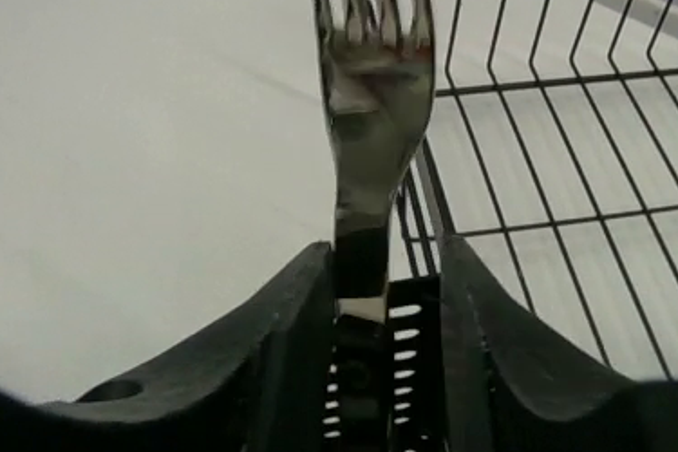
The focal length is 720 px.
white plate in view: No.
range to the silver fork: 11.3 cm.
